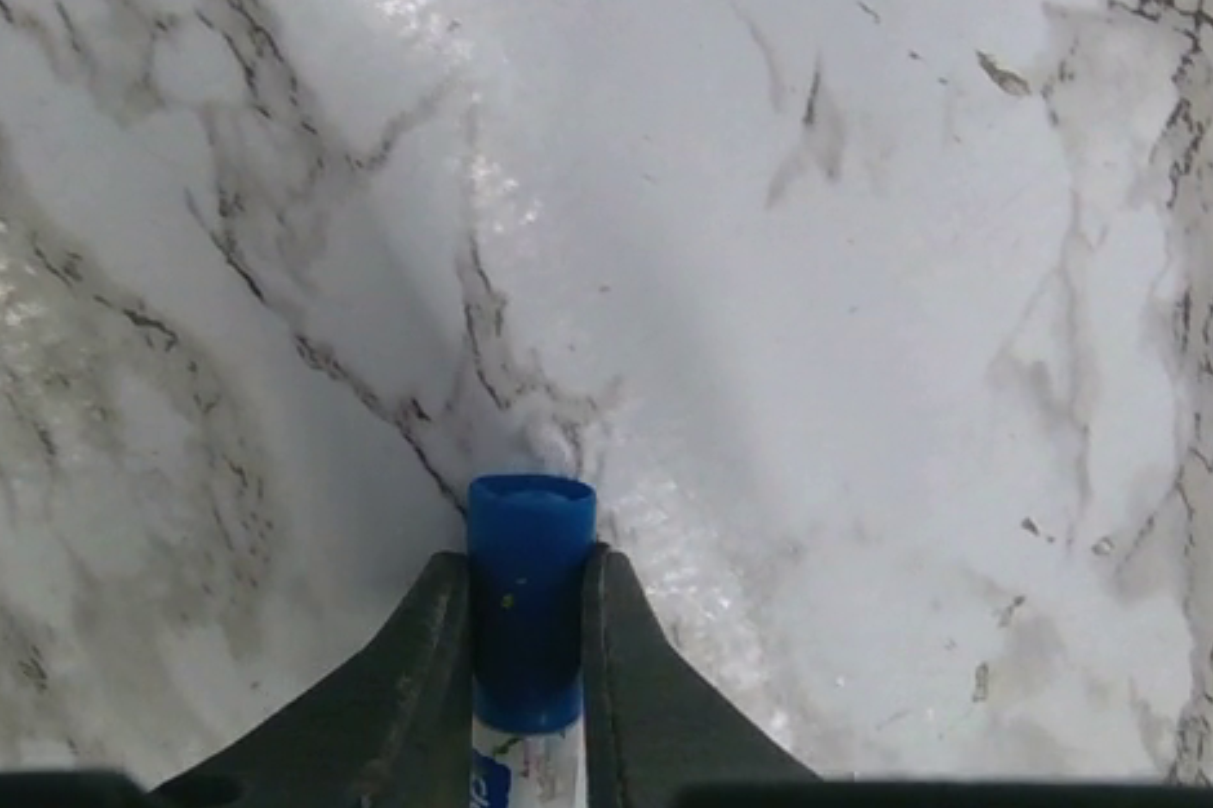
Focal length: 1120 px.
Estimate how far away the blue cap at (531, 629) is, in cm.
14.8
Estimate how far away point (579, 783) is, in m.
0.152
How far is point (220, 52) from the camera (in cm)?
13.0
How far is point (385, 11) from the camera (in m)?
0.133
